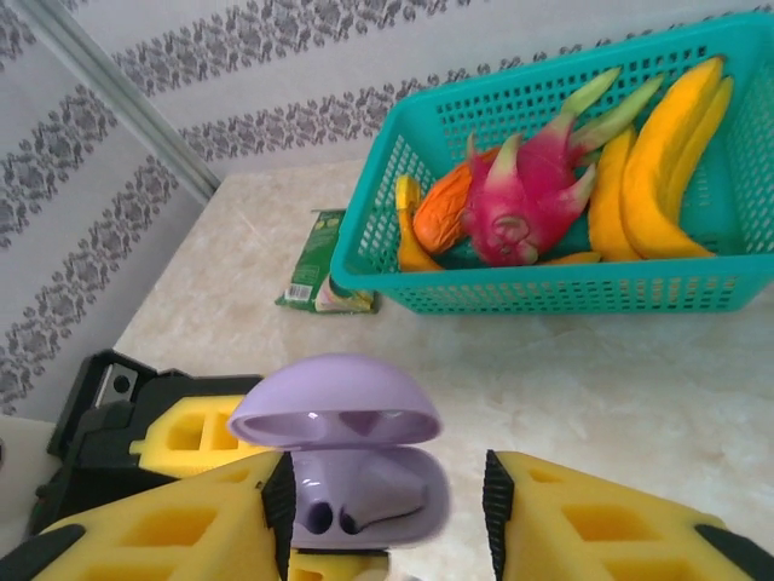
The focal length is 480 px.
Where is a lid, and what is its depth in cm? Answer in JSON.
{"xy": [331, 400], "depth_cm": 9.8}
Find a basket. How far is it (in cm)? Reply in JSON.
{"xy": [420, 139], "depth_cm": 53.8}
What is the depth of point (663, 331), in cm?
37.4
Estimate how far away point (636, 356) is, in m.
0.372
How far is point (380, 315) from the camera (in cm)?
50.6
